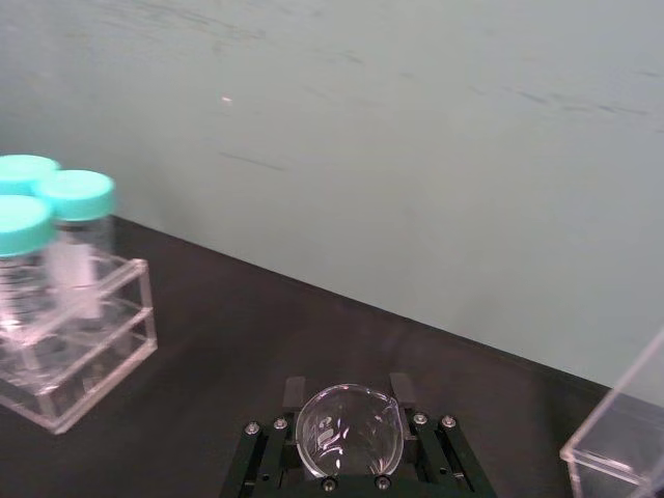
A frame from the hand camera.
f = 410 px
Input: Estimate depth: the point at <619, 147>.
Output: 44.7 centimeters
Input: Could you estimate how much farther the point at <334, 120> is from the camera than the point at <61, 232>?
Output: 38.0 centimeters
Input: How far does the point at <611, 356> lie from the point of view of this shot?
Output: 57.1 centimeters
